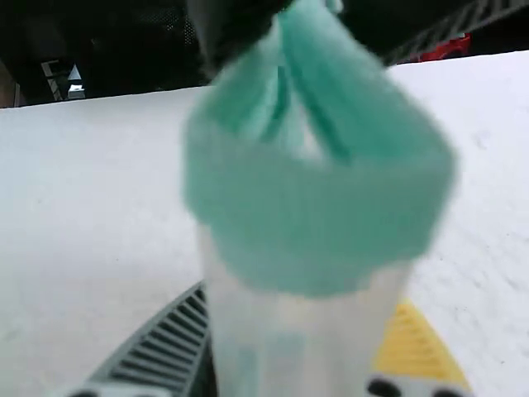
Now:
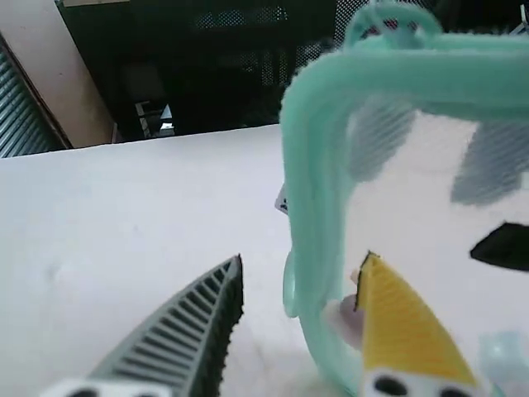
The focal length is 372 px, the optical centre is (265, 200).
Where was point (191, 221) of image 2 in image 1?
[108, 192]
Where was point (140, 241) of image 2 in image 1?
[51, 216]
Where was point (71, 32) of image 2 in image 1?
out of view
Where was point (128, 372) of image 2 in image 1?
on the gripper
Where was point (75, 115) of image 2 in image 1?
out of view
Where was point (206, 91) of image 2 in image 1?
[120, 50]
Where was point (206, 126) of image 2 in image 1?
[123, 89]
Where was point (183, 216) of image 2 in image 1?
[99, 187]
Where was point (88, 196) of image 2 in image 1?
out of view
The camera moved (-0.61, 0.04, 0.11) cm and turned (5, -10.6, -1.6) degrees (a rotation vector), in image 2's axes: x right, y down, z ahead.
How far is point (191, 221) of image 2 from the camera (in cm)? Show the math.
In image 1: (108, 192)
Lens distortion: small
Without the rotation = (108, 192) rotated by (-5, 10.6, 1.6) degrees = (184, 221)
Shift in x = 184 - 191 = -7 px, too small to triangulate
Estimated depth ≈ 35.4 cm
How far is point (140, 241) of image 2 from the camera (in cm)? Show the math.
In image 1: (51, 216)
Lens distortion: small
Without the rotation = (51, 216) rotated by (-5, 10.6, 1.6) degrees = (133, 242)
Shift in x = 133 - 140 = -7 px, too small to triangulate
Estimated depth ≈ 33.6 cm
